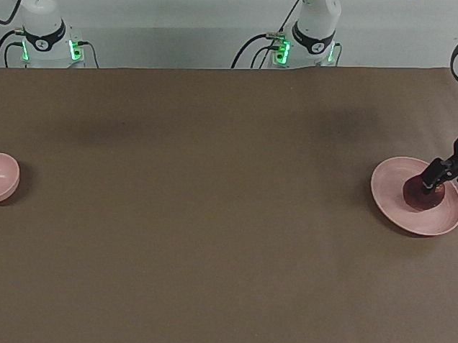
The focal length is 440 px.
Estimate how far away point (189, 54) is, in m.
2.050
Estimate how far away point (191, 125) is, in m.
1.130
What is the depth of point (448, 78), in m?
1.234
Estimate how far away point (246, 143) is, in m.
1.094
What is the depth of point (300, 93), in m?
1.193
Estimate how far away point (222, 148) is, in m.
1.085
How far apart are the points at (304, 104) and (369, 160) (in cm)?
22.0
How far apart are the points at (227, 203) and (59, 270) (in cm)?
38.8
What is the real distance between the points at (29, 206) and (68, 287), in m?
0.213
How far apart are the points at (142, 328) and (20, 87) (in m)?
0.719
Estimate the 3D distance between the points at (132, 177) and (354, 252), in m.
0.508
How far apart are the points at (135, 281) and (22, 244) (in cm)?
25.1
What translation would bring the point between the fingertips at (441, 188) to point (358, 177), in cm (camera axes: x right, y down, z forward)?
-12.6, -1.7, 10.9
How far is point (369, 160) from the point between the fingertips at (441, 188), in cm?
17.4
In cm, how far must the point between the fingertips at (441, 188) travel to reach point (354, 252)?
22.4
